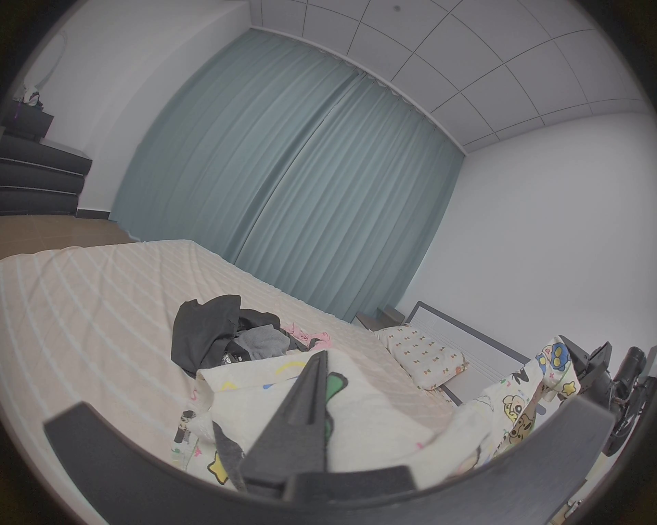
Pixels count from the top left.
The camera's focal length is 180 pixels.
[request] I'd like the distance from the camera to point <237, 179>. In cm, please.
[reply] 137.4 centimetres
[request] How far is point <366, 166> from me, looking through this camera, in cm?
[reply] 157.0 centimetres
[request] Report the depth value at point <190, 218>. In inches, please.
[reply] 52.7 inches
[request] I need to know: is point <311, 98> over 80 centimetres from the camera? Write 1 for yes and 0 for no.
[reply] 1
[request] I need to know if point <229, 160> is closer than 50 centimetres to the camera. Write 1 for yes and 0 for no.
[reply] 0
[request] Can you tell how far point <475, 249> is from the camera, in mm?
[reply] 1241 millimetres
